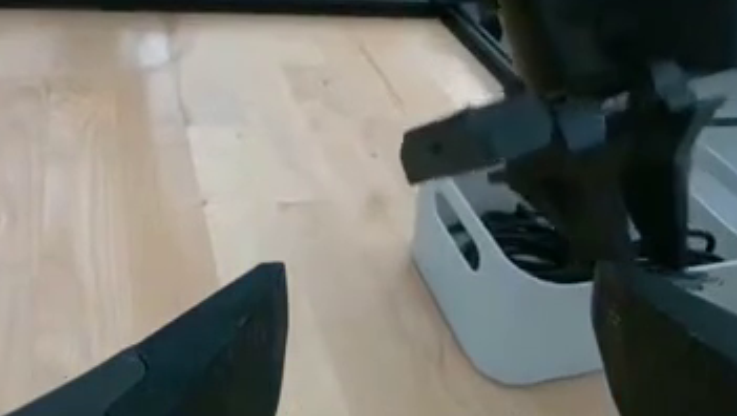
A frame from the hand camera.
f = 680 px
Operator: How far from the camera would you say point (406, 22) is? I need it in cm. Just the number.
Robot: 70.8
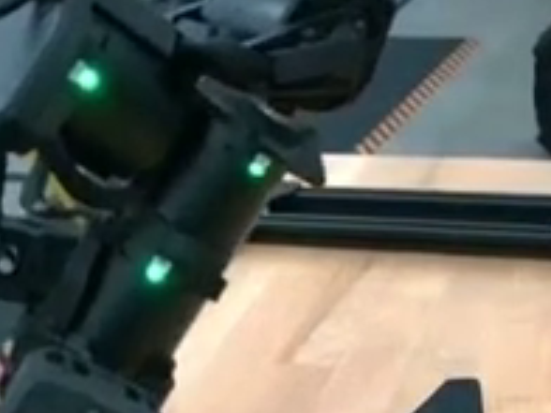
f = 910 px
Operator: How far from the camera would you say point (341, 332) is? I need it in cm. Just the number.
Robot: 65.2
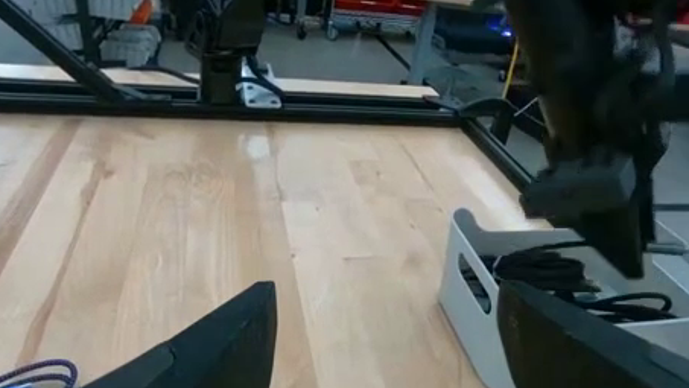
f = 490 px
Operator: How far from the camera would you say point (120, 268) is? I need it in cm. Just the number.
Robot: 39.7
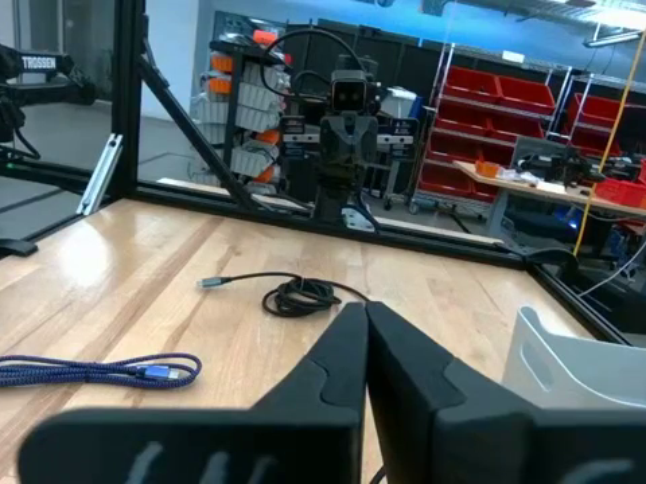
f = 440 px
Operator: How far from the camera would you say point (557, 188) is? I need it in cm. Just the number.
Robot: 239.2
